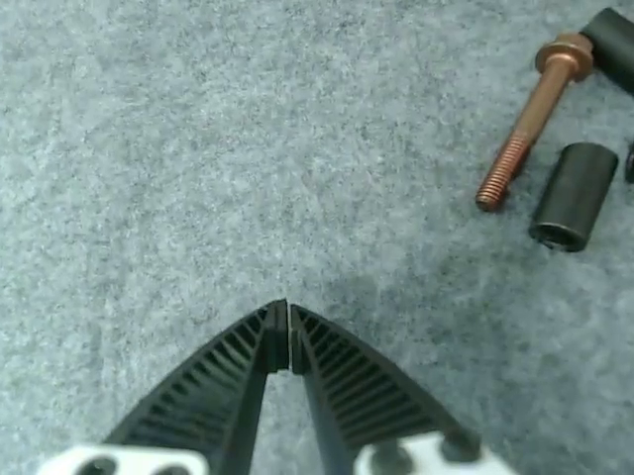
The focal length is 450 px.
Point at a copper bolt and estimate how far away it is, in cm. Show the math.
Pixel: (565, 59)
Edges: (478, 189), (582, 36)
Span in pixels = sqrt((582 - 478)^2 + (189 - 36)^2) = 185 px
Physical span: about 7.0 cm
Distance = focal length * physical span / span in pixels = 450 * 7.0 / 185 = 17.0 cm
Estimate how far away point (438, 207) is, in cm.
16.9
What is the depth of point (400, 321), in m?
0.156
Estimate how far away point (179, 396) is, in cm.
9.2
